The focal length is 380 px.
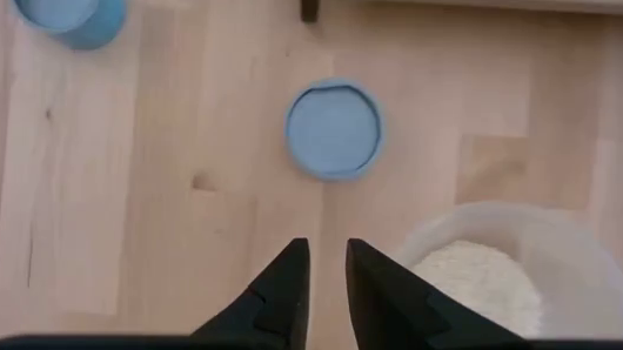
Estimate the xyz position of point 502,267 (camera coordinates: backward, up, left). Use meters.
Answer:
(-0.267, -0.064, -0.132)

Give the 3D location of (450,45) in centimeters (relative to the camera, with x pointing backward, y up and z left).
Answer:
(-28.0, 9.2, -9.9)

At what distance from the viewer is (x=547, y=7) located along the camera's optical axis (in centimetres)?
24.3

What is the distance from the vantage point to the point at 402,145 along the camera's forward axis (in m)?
0.277

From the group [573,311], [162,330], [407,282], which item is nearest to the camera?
[407,282]

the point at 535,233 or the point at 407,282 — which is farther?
the point at 535,233

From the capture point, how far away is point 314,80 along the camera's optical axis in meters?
0.276

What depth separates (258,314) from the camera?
60 millimetres

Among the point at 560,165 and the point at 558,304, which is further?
the point at 560,165

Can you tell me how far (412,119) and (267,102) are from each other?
0.341 ft

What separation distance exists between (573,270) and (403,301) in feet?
0.764

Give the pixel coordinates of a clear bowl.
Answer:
(510,283)

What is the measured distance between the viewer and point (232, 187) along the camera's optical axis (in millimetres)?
271

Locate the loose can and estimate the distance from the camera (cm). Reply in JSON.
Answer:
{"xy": [334, 130], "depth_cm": 24.6}

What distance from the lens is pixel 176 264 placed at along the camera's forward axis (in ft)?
0.882

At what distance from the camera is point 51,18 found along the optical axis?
244 mm

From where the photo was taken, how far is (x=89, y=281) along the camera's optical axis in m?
0.266

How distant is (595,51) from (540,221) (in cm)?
13.8

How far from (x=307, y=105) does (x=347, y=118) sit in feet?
0.088
